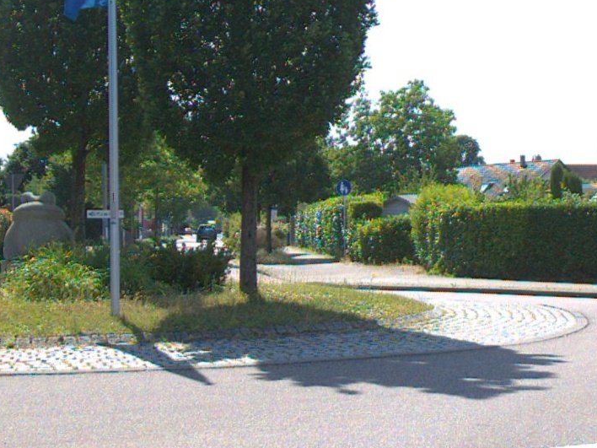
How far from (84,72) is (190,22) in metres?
7.14

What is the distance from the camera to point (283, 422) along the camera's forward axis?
1054 cm

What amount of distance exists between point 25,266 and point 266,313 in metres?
4.97

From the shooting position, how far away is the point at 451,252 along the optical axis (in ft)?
131

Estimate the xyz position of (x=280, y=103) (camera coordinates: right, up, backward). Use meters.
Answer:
(-0.24, 1.52, -18.08)

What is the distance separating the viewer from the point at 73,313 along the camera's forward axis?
17564 millimetres

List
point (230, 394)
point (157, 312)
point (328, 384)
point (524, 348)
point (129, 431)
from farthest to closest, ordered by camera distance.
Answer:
point (157, 312)
point (524, 348)
point (328, 384)
point (230, 394)
point (129, 431)

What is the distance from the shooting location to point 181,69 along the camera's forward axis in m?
19.4

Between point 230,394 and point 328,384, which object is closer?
point 230,394

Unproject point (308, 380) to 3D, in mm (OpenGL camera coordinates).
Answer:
(96, -1411, -12902)

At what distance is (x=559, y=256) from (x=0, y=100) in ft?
52.9

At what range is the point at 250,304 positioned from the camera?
18.5m

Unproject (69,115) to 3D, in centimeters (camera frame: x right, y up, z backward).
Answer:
(-418, 189, -2512)

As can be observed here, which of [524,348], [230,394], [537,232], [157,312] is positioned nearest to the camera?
[230,394]

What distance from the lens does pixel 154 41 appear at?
1874 centimetres

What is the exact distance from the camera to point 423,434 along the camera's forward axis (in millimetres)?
10018

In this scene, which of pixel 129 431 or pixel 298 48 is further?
pixel 298 48

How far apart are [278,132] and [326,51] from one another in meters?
2.05

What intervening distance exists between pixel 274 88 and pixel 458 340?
412 centimetres

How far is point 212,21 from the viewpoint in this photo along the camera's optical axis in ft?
58.7

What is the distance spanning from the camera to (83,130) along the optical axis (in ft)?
83.3

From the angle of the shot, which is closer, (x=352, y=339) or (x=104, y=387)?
(x=104, y=387)

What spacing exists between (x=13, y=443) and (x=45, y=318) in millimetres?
7316
